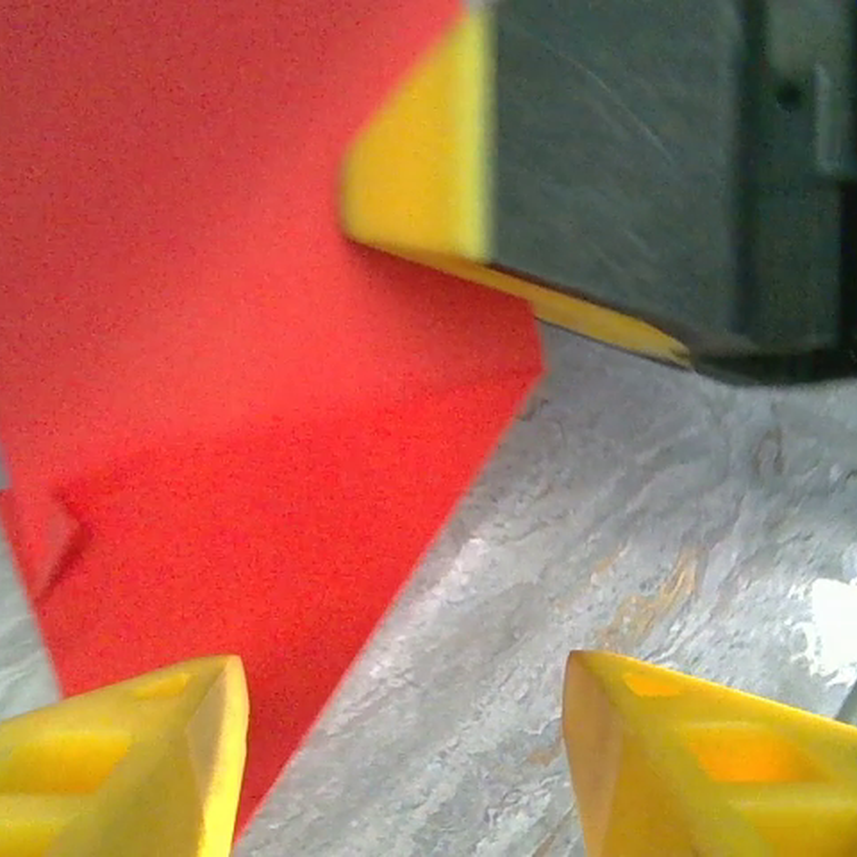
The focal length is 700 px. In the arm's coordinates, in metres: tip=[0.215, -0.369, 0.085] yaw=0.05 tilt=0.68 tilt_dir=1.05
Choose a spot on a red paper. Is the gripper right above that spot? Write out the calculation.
Red paper: at (247, 406)
Going straight down, the gripper lands at: (314, 640)
Error right in the picture: about -0.013 m
Error up in the picture: about 0.043 m
Picture right, in the arm's axes = (cos(yaw), sin(yaw)) = (cos(0.05), sin(0.05)) = (0.999, 0.050)
Picture up, in the arm's axes = (-sin(yaw), cos(yaw)) = (-0.050, 0.999)
Move = error right * picture right + error up * picture up = -0.013 * (0.999, 0.050) + 0.043 * (-0.050, 0.999) = (-0.015, 0.042) m
Target = tip + move = (0.215, -0.369) + (-0.015, 0.042) = (0.200, -0.327) m
Distance to move = sqrt((-0.015)^2 + 0.042^2) = 0.045 m
Lined up (within 0.02 m)? 0.045 >= 0.02, so no
